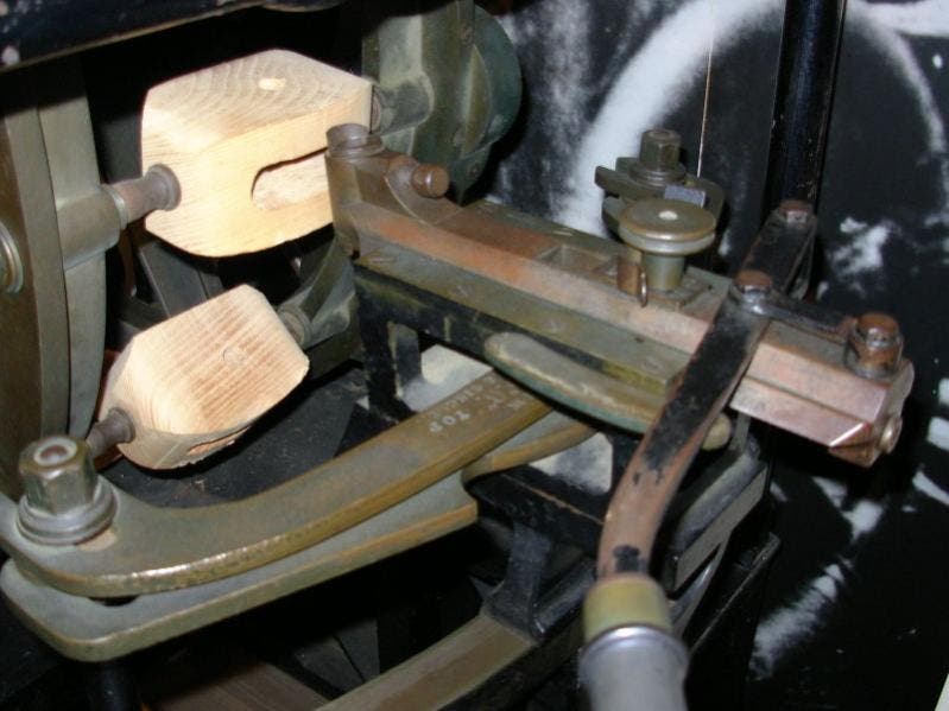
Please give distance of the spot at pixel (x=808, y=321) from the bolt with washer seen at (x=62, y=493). The distance is about 45.3 cm.
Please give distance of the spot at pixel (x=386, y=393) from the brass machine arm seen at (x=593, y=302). The distance is about 19.3 cm.
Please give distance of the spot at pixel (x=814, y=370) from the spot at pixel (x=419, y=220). The distance is about 28.9 cm.
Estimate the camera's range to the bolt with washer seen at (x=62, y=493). I'd say 101.2 cm.
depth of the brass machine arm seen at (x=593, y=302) Close to 104.8 cm.
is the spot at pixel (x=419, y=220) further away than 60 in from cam no
